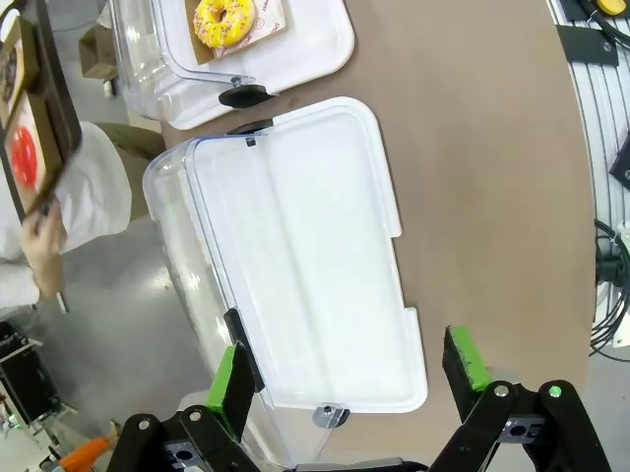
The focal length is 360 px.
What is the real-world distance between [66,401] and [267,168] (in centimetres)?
482.7

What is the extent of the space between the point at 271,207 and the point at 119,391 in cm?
310.0

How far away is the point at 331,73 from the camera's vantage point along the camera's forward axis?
41.6 cm

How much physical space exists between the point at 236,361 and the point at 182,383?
8.024 ft

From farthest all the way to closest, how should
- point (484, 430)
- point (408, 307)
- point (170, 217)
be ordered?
point (408, 307) → point (170, 217) → point (484, 430)

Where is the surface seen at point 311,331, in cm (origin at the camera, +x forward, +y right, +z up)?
(53.1, -0.4, -13.9)

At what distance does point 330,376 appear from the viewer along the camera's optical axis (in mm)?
543

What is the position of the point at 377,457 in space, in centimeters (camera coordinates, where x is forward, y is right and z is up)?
(58.1, 12.0, -41.1)

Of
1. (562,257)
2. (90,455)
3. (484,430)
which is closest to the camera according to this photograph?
(484,430)

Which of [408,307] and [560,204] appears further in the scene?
[408,307]

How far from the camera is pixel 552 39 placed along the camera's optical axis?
307 millimetres

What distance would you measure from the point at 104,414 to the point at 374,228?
154.85 inches

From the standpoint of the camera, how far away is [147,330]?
7.166ft

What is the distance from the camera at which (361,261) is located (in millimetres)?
469

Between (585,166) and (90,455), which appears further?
(90,455)

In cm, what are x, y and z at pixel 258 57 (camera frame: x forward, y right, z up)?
(42.3, -7.3, 24.1)

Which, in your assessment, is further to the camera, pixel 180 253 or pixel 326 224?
pixel 326 224

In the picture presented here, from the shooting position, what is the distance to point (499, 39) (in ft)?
1.093

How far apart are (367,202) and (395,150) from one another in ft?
0.239

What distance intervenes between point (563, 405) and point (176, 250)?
342 millimetres

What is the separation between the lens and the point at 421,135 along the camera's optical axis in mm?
404

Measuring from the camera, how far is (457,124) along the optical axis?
38.4 centimetres

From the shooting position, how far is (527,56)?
32.7 cm
